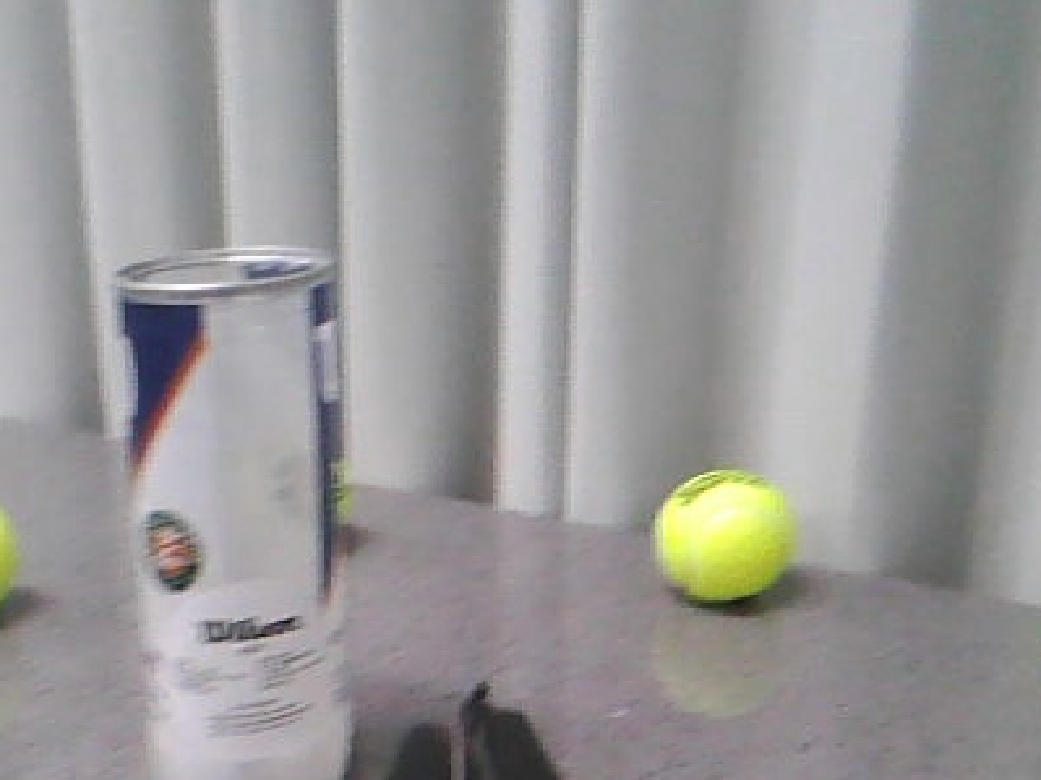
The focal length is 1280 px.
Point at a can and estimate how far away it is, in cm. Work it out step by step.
Pixel: (233, 337)
Opposite edges: (136, 545), (334, 536)
Apparent size = √((334 - 136)² + (545 - 536)²) = 198 px
Real size ≈ 6.9 cm
Depth = focal length · real size / apparent size = 1280 · 6.9 / 198 = 44.6 cm
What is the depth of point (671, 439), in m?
0.749
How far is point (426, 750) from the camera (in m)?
0.107
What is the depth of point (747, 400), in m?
0.722
